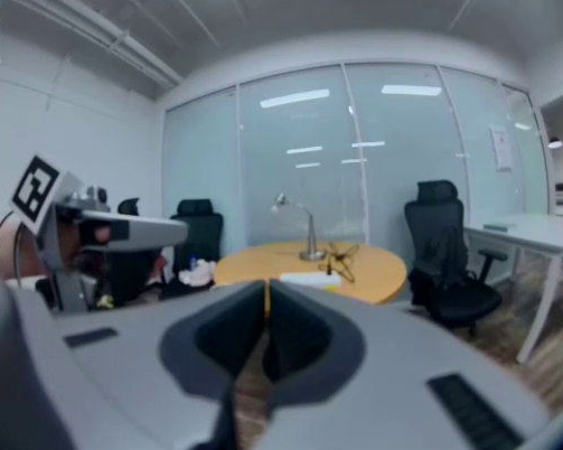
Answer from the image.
farther from camera: the surface at x=196, y=186 or the surface at x=131, y=206? Tell me briefly. Answer: The surface at x=196, y=186 is further away.
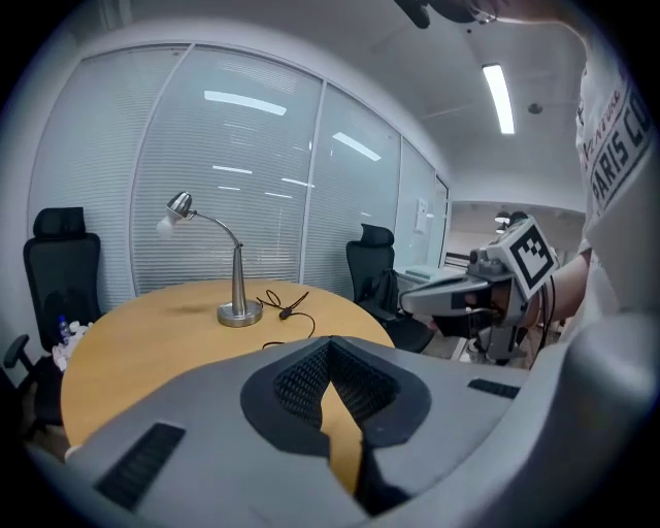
farther from camera: the surface at x=316, y=248 or the surface at x=285, y=302? Tell me briefly. Answer: The surface at x=316, y=248 is further away.
